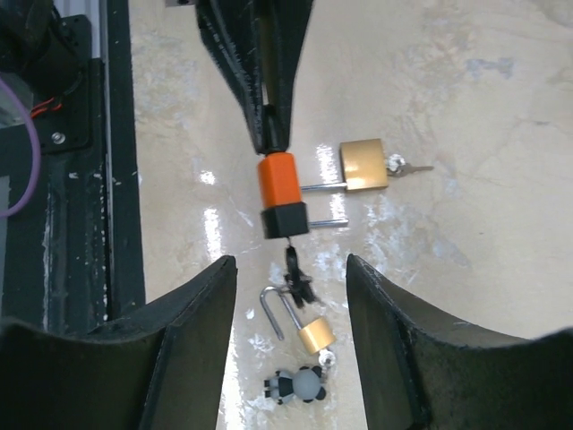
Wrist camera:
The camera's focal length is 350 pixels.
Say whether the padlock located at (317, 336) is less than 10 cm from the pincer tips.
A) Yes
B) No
B
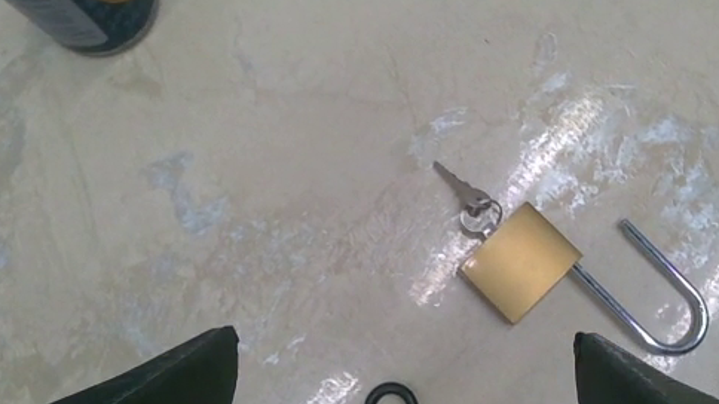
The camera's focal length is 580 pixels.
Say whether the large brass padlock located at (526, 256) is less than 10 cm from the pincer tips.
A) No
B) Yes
A
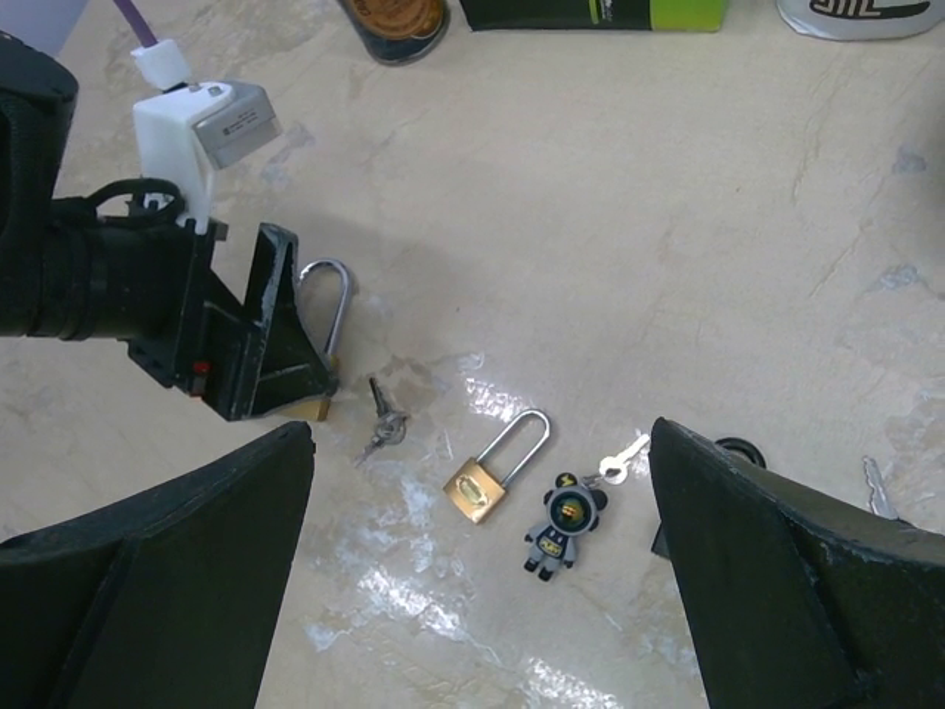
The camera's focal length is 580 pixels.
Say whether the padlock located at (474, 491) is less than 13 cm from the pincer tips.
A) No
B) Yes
A
